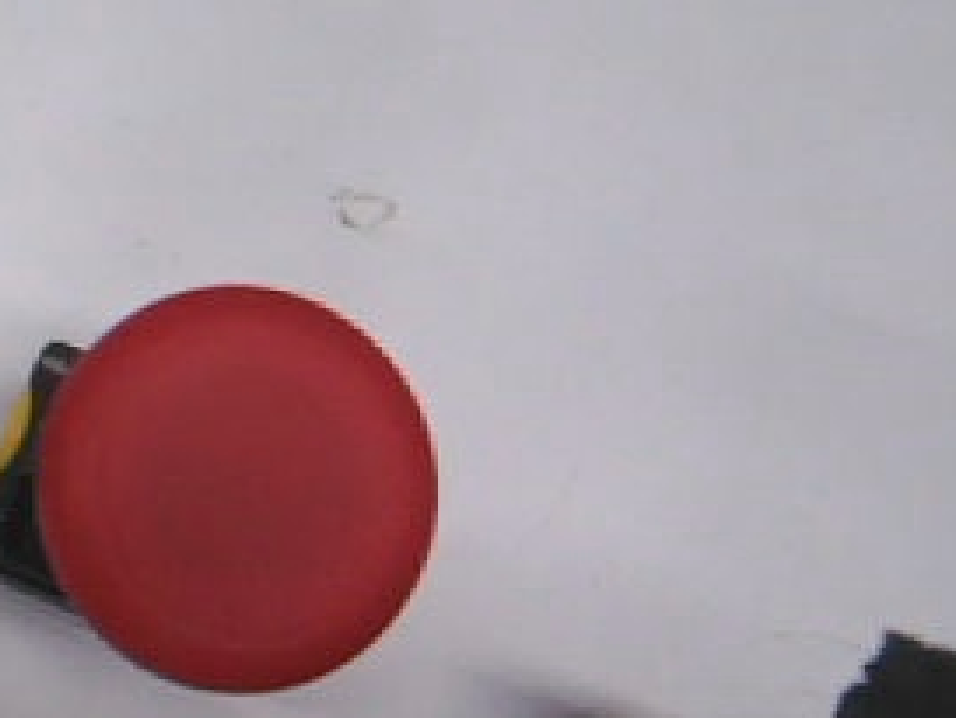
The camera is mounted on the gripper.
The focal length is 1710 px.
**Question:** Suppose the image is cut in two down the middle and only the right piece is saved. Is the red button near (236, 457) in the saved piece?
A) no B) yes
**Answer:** A

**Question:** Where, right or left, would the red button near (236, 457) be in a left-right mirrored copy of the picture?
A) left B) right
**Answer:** B

